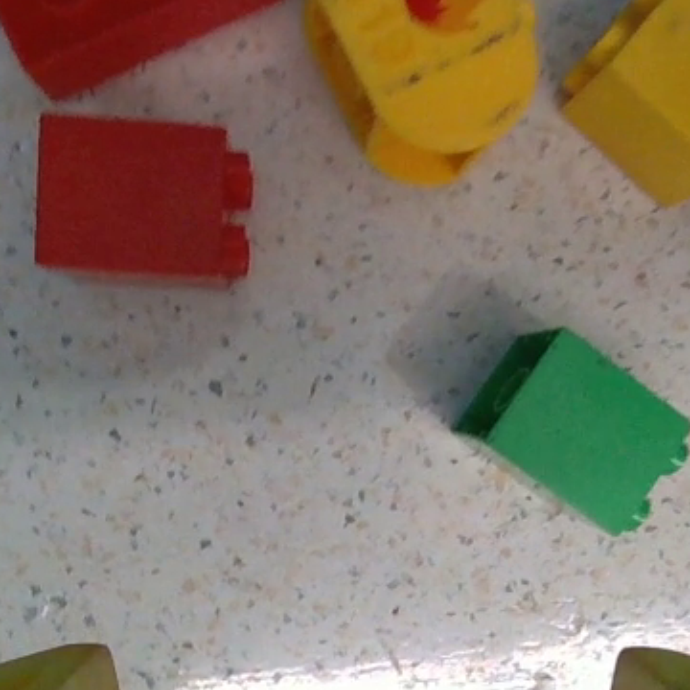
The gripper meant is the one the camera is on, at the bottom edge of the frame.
Using the gripper's own axes, the move from the fingertips to the smaller red brick at (140, 194) is 4.7 centimeters to the left, 4.3 centimeters up and 9.1 centimeters forward.
To be in line with the green brick at (577, 428), the fingertips should slide 4.7 centimeters to the right.
The off-center distance of the yellow cube from the gripper centerline is 7.0 centimeters to the right.
The yellow cube lies at roughly 16.3 centimeters from the camera.
